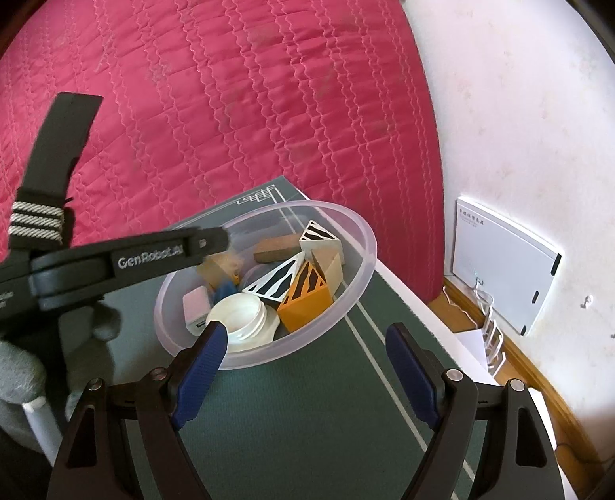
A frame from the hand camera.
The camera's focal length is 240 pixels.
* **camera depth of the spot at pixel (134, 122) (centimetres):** 38.1
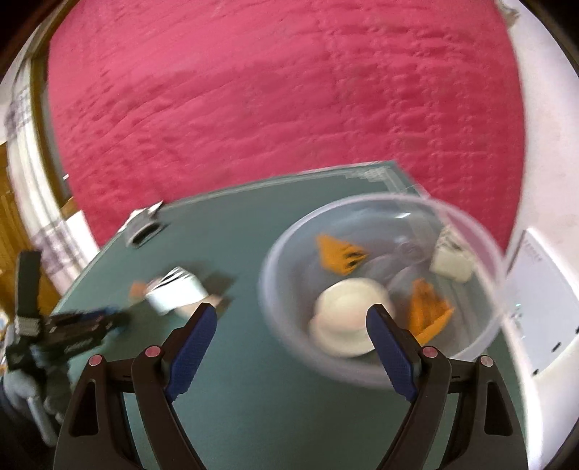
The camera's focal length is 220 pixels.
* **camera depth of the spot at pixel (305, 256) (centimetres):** 24.0
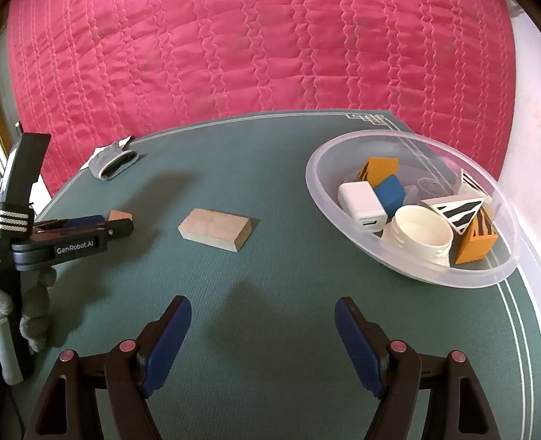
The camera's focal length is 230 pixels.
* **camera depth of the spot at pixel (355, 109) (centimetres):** 44.0
